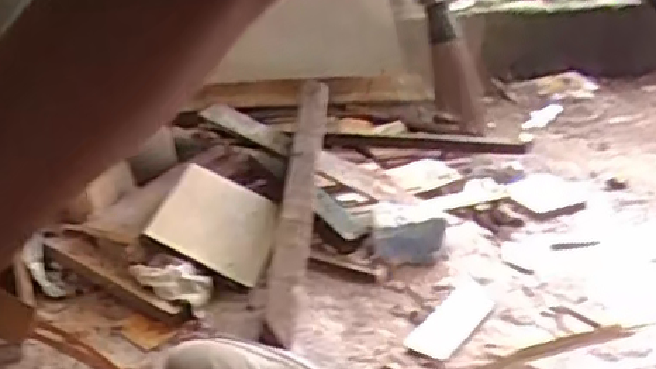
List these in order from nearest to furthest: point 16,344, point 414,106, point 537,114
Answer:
1. point 16,344
2. point 414,106
3. point 537,114

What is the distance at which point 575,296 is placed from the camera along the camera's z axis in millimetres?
1435

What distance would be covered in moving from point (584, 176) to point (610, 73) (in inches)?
26.29

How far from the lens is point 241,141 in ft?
5.420

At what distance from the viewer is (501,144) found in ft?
6.496

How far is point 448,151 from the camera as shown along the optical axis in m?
1.917

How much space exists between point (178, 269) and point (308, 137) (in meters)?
0.437

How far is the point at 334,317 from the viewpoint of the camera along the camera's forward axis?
4.279 ft

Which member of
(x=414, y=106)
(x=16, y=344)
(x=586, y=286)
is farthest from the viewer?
(x=414, y=106)

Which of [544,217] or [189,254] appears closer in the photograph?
[189,254]

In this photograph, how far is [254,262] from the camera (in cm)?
144.5

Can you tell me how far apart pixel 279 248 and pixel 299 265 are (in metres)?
0.053

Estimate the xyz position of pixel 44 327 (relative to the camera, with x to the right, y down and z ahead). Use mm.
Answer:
(-419, 212, 1160)

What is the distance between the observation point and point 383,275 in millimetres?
1411

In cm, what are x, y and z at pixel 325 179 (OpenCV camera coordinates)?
(-0.6, -0.9, 154.5)

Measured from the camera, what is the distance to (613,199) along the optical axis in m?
1.822

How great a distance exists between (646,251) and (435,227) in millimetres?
412

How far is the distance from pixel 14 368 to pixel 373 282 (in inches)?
23.76

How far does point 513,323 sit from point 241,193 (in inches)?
20.74

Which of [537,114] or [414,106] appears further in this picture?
[537,114]

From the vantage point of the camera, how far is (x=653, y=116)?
2.220 metres

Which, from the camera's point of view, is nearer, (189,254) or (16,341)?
(16,341)

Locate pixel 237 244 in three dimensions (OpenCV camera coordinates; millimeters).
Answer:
(-162, 106, 1442)
